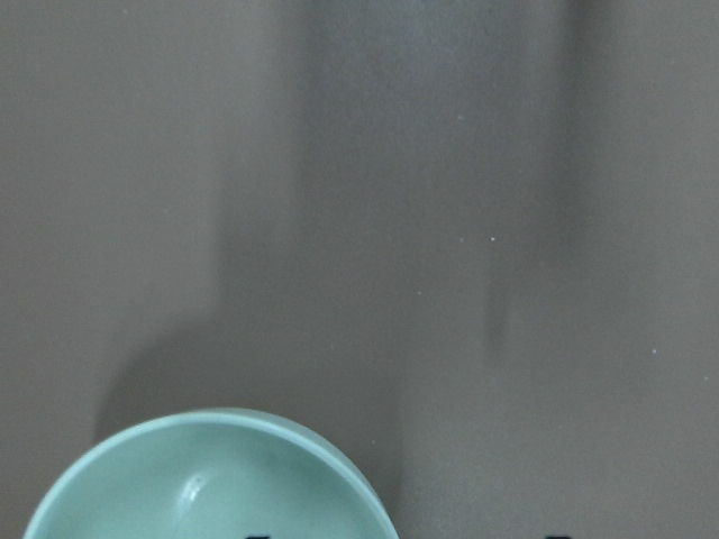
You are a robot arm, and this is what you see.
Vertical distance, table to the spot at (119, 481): 3.5 centimeters.
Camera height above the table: 22.4 centimeters.
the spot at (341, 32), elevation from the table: 0.0 centimeters.
